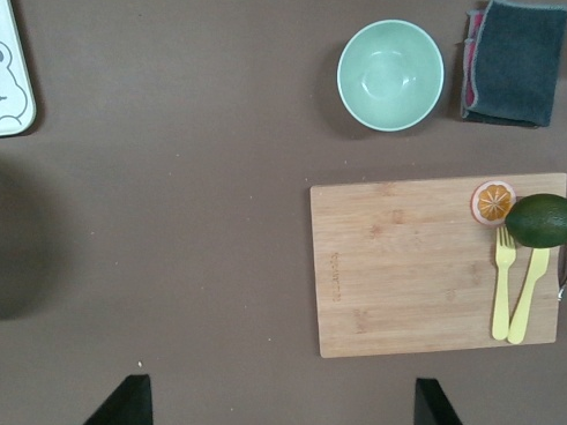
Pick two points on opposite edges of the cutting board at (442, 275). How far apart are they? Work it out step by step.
Real span ≈ 23.9 cm
Opposite edges: (437, 179), (446, 350)
Span in the image = sqrt((446 - 437)^2 + (350 - 179)^2) = 171 px
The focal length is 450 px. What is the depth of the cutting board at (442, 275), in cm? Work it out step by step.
Distance from the camera = focal length * real span / span in the image = 450 * 23.9 / 171 = 62.9 cm
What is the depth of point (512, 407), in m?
0.650
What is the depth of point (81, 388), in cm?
63.8
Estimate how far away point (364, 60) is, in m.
0.528
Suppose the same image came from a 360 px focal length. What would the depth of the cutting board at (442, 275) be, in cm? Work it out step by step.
Distance from the camera = focal length * real span / span in the image = 360 * 23.9 / 171 = 50.3 cm
